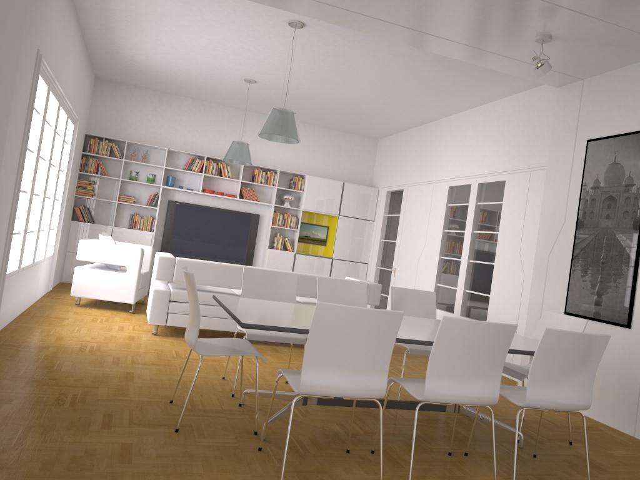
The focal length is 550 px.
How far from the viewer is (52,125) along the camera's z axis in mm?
6293

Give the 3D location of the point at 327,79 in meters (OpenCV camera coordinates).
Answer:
(0.11, -2.07, 7.70)

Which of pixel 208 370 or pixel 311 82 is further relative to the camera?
pixel 311 82

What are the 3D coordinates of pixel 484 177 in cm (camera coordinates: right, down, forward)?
(223, -70, 753)

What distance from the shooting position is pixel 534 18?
15.1ft

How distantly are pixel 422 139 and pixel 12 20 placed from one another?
7.11 meters

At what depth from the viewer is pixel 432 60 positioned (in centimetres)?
639

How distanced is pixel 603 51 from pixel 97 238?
25.4ft

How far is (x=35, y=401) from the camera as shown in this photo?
3.39 metres

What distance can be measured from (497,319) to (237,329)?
3170 millimetres

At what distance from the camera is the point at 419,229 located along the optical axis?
29.6ft

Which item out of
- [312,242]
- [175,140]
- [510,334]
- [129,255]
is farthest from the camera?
[312,242]

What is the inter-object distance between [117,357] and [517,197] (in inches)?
192

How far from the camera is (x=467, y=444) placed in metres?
3.55

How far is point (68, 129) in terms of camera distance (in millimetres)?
7682

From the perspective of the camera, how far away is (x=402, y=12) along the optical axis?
4.86 meters

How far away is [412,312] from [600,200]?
214cm

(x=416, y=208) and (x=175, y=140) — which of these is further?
(x=175, y=140)

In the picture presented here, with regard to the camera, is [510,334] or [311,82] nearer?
[510,334]

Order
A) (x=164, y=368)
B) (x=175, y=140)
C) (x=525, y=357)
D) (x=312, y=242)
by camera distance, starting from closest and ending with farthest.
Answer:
(x=164, y=368) < (x=525, y=357) < (x=175, y=140) < (x=312, y=242)

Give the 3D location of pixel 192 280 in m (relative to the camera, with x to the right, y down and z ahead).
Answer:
(-0.76, 0.31, 3.30)

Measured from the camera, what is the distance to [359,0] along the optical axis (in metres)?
4.75

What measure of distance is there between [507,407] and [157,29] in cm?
569
